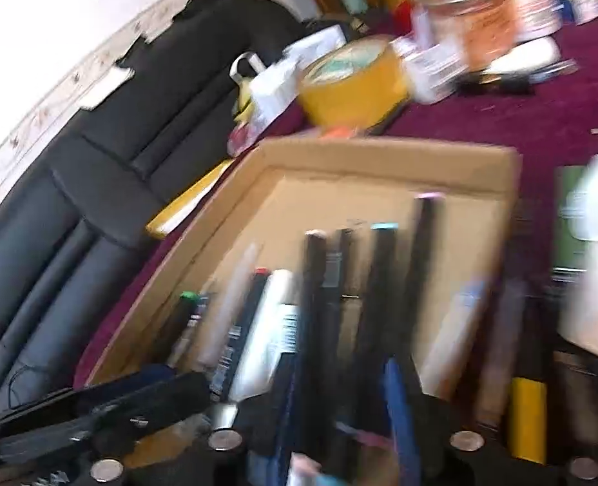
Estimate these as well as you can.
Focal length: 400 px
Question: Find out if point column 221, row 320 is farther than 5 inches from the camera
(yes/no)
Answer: Yes

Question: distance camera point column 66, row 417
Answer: Roughly 6.6 inches

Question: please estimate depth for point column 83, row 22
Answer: Roughly 43.1 inches

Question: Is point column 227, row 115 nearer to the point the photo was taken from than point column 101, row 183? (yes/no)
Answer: No

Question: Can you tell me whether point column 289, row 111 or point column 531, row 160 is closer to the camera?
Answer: Point column 531, row 160

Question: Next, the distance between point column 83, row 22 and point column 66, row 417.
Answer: Roughly 56.4 inches

